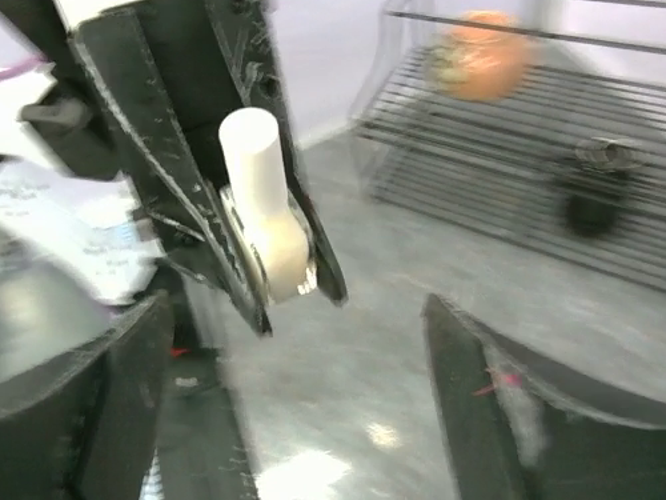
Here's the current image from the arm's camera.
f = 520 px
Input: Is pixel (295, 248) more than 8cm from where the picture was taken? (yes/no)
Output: Yes.
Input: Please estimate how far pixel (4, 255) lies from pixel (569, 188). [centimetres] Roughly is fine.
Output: Approx. 90cm.
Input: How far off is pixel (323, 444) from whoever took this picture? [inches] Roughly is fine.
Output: Approx. 24in.
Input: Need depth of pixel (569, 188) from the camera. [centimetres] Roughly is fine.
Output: Approx. 65cm.
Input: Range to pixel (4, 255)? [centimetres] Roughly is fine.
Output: Approx. 88cm.
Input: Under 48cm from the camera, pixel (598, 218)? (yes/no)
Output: No.
